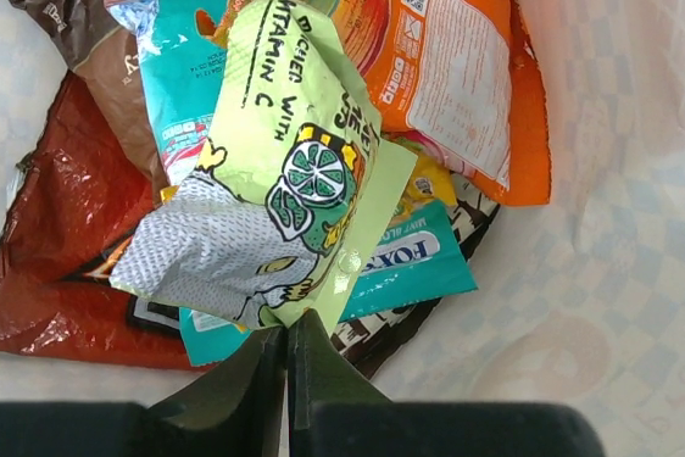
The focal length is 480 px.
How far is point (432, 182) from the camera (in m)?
0.21
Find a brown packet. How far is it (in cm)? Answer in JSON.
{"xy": [66, 6], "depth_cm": 21.7}
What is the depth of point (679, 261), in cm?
13.3
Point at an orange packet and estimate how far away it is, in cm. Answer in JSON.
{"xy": [423, 27], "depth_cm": 17.4}
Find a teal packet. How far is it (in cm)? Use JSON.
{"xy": [171, 22], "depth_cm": 19.8}
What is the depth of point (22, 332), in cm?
20.7
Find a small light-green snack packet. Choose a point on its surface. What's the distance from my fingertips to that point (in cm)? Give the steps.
Where the fingertips would meet: at (289, 319), depth ≈ 14.9 cm
Small light-green snack packet: at (266, 235), depth ≈ 10.7 cm
Ahead = object depth − fingertip depth = 10.7 − 14.9 = -4.2 cm
Right of the fingertips ≈ -0.3 cm
Down from the fingertips ≈ -2.4 cm
Straight-line distance = √(ahead² + right² + down²) = √((-4.2)² + (-0.3)² + (-2.4)²) = 4.8 cm
